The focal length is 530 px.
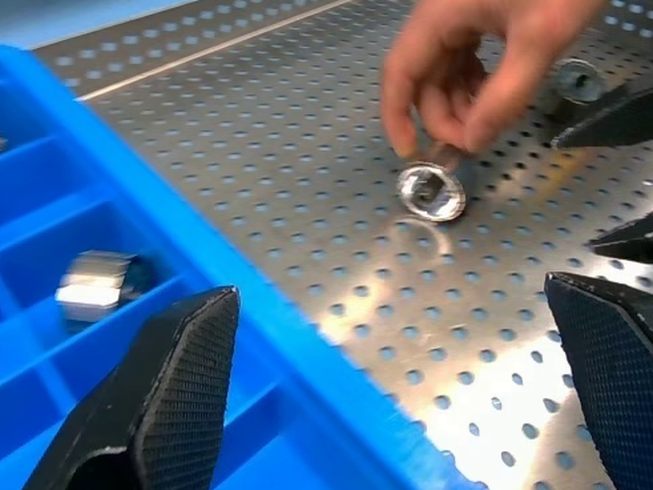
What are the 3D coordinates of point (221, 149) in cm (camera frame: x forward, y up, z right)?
(33.0, 6.0, -6.6)

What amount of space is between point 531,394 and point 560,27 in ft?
0.517

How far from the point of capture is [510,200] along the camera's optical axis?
11.82 inches

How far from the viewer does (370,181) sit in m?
0.312

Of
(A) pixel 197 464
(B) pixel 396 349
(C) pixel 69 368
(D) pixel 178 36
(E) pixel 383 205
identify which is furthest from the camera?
(D) pixel 178 36

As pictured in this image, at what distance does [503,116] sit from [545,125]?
0.130 metres

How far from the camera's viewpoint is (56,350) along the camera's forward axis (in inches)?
7.01

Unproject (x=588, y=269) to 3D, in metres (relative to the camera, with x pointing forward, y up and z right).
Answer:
(0.269, -0.013, 0.137)

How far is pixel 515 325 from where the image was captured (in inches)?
9.67

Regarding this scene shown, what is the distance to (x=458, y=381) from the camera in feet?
0.744

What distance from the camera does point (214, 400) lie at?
0.091 meters

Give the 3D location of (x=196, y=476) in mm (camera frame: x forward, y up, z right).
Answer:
(79, -34, -19)

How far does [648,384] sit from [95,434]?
0.236 ft

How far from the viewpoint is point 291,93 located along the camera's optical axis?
0.372 metres

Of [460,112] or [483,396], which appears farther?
[460,112]

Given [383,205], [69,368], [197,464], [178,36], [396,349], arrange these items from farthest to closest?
[178,36], [383,205], [396,349], [69,368], [197,464]

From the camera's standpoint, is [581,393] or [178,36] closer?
[581,393]

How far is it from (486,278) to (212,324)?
200mm

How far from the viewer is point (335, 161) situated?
1.061 ft

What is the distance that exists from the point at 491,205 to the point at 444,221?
31 mm

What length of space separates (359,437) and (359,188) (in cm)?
18.1

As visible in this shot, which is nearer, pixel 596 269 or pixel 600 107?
pixel 600 107

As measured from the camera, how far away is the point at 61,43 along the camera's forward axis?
1.173 ft
